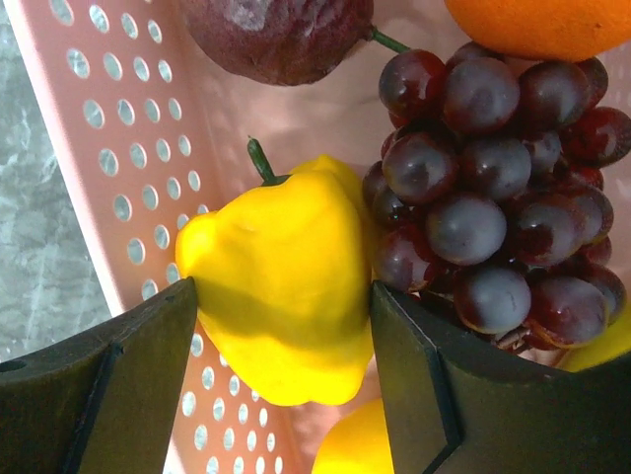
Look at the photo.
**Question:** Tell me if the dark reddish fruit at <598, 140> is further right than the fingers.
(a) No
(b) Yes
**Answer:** (b)

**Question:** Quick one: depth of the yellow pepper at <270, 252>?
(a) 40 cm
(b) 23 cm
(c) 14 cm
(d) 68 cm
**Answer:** (c)

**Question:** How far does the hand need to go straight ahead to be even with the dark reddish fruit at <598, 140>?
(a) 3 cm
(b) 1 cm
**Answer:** (a)

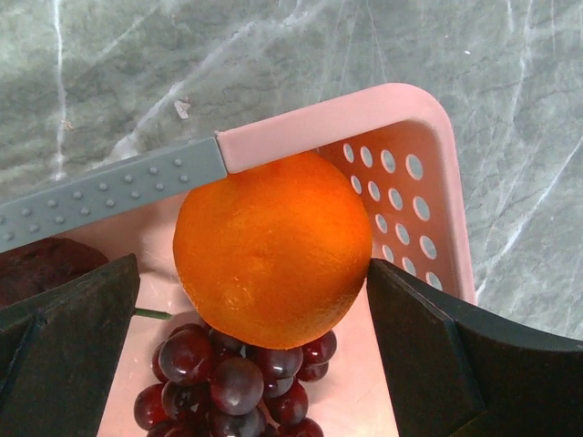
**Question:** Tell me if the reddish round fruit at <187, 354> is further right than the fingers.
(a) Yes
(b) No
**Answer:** (b)

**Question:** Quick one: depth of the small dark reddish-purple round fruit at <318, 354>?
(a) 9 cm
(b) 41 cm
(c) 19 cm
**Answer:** (c)

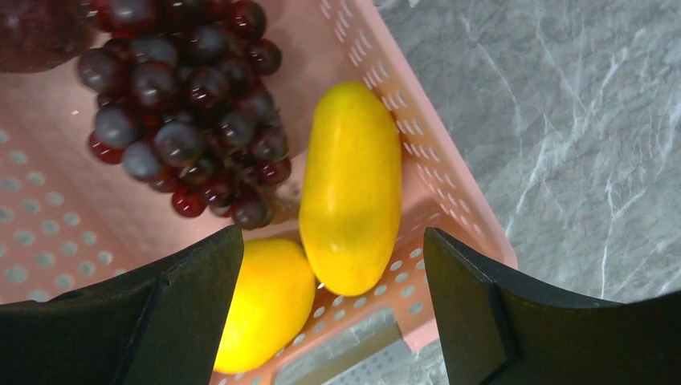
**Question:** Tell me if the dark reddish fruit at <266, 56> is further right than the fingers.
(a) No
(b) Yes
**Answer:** (a)

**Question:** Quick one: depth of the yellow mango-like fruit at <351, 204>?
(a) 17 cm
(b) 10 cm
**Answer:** (a)

